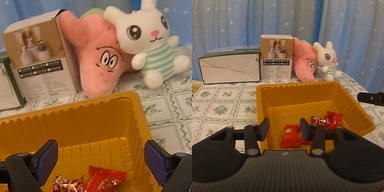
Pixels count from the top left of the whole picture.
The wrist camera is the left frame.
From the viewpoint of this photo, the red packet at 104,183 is 24 centimetres away.
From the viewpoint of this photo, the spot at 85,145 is 34 centimetres away.
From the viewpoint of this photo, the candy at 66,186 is 26 centimetres away.
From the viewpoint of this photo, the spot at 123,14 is 42 centimetres away.
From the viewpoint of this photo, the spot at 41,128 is 33 centimetres away.
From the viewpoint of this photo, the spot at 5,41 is 45 centimetres away.
